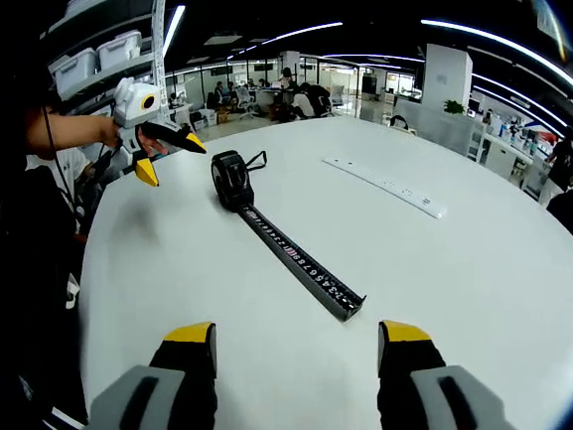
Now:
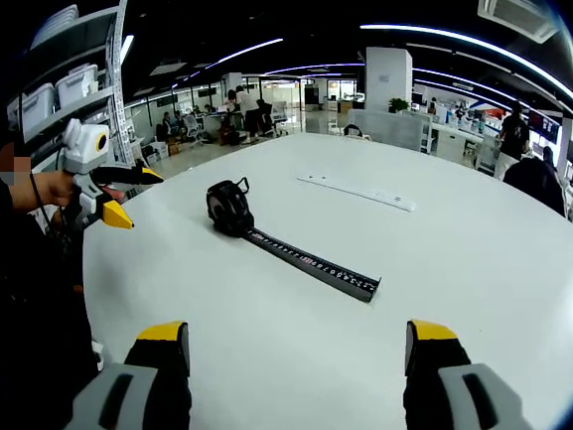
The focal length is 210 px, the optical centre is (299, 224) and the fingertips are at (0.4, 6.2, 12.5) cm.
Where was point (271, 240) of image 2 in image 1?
[263, 221]
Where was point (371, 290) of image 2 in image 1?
[349, 308]
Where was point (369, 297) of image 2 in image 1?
[345, 315]
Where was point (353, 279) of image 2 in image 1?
[333, 288]
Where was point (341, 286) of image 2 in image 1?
[316, 293]
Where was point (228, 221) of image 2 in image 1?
[226, 194]
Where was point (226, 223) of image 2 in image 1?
[224, 196]
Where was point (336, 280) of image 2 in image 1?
[313, 284]
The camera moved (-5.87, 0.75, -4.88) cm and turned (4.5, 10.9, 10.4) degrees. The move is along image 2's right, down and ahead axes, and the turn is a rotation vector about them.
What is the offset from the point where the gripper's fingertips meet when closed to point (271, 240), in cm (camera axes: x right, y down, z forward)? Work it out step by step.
Same point in image 1: (263, 221)
Lens distortion: small
Corrected for the turn = (263, 221) rotated by (-4.5, -10.9, -10.4) degrees = (222, 248)
Parallax in x = 222 - 271 = -49 px
Pixels from centre = 222 - 299 = -77 px
Depth = (focal length × move right - pixels from centre × move ahead) / parallax = (210 × (-5.87) - (-77) × (-4.88)) / (-49) = (-1232.7 - 375.76) / (-49) = -1608.46 / (-49) = 32.8 cm
Right of the camera = (x - centre x) × depth / focal length = (271 - 299) × 32.8 / 210 = -4.4 cm
Down from the camera = (y - centre y) × depth / focal length = (240 - 224) × 32.8 / 210 = 2.5 cm
Offset = (right, down, depth) - fingertips = (-4.4, 2.5, 32.8) - (0.4, 6.2, 12.5) = (-4.8, -3.7, 20.3) cm
Between the fingers? no
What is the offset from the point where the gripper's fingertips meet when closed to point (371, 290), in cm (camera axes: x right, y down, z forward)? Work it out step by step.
Same point in image 1: (349, 308)
Lens distortion: small
Corrected for the turn = (349, 308) rotated by (-4.5, -10.9, -10.4) degrees = (325, 318)
Parallax in x = 325 - 371 = -46 px
Pixels from centre = 325 - 299 = 26 px
Depth = (focal length × move right - pixels from centre × move ahead) / parallax = (210 × (-5.87) - 26 × (-4.88)) / (-46) = (-1232.7 - (-126.88)) / (-46) = -1105.82 / (-46) = 24.0 cm
Right of the camera ≈ 8.9 cm
Down from the camera ≈ 8.1 cm
Offset = (right, down, depth) - fingertips = (8.9, 8.1, 24.0) - (0.4, 6.2, 12.5) = (8.5, 1.9, 11.5) cm
Between the fingers? no
